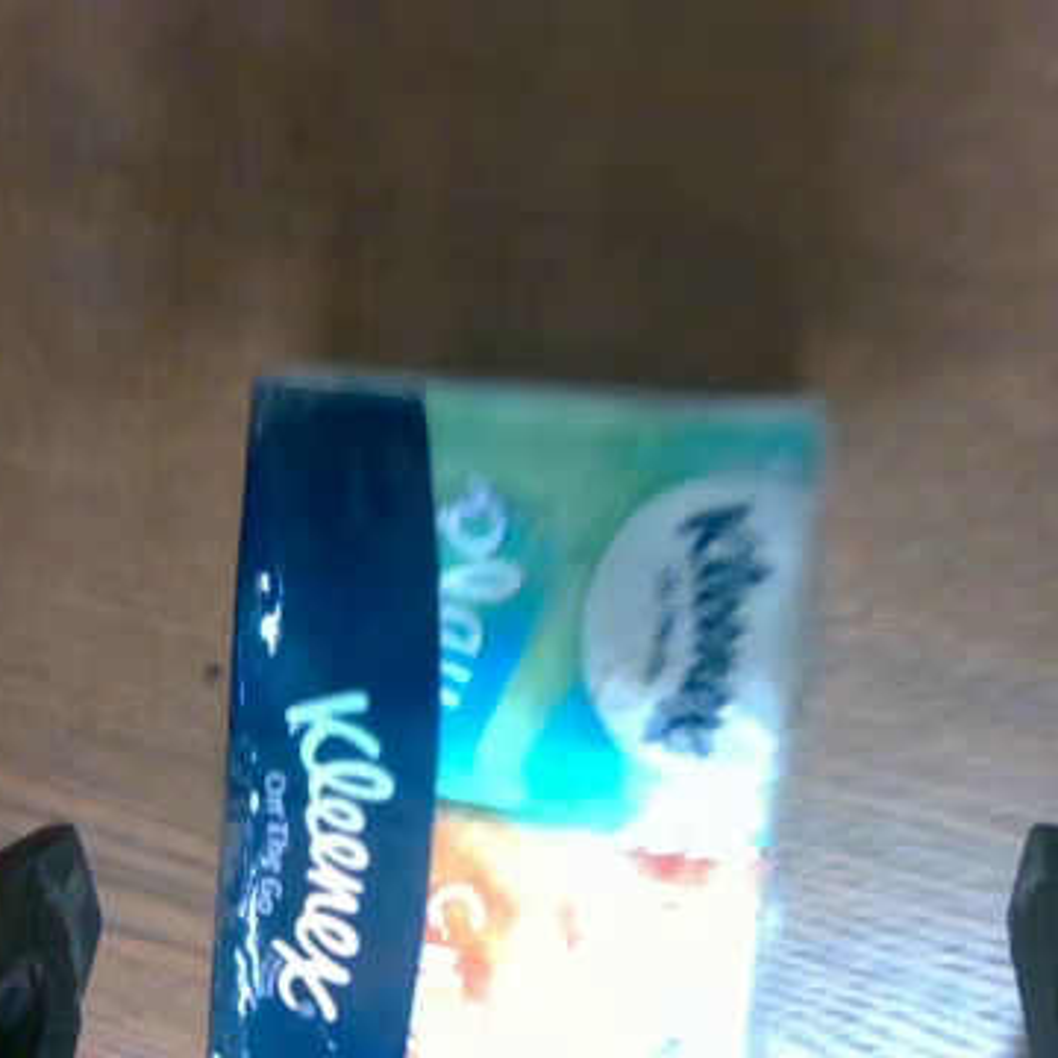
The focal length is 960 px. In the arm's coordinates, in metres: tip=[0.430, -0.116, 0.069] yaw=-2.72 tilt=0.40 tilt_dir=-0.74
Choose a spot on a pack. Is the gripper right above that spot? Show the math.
Pack: at (506, 768)
Where the gripper would land: (588, 799)
Offset right in the image ≈ -0.010 m
Offset up in the image ≈ 0.003 m
Image right, in the arm's axes = (cos(yaw), sin(yaw)) = (cos(-2.72), sin(-2.72)) = (-0.912, -0.409)
Image up, in the arm's axes = (-sin(yaw), cos(yaw)) = (0.409, -0.912)
Move = offset right · image right + offset up · image up = -0.010 · (-0.912, -0.409) + 0.003 · (0.409, -0.912) = (0.010, 0.001) m
New position = tip + move = (0.430, -0.116) + (0.010, 0.001) = (0.440, -0.115) m
Length of the move = √(0.010² + 0.001²) = 0.010 m
Lined up (within 0.02 m)? 0.010 < 0.02, so yes
